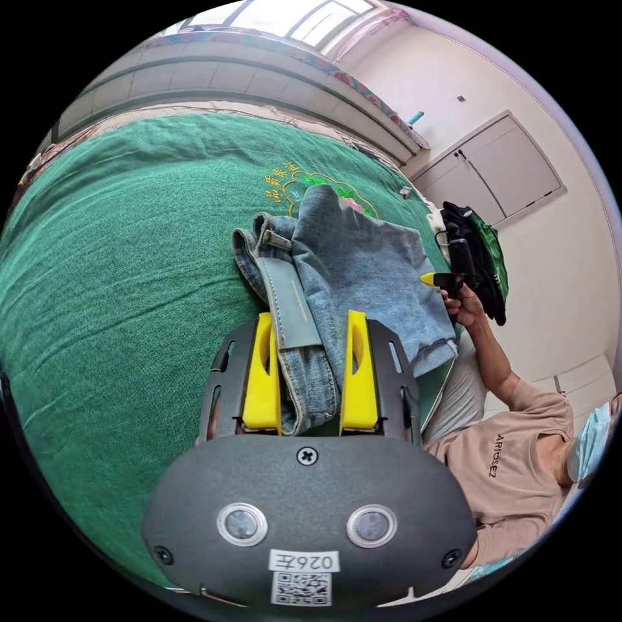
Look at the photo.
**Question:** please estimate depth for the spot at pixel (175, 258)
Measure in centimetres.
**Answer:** 14.9cm.

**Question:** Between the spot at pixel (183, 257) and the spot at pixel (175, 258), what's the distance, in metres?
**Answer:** 0.008m.

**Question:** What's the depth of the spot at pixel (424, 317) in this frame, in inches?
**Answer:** 12.3in.

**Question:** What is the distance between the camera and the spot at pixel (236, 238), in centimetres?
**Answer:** 17.2cm.

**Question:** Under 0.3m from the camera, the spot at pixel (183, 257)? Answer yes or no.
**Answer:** Yes.

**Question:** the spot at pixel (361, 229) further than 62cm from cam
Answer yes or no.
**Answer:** No.

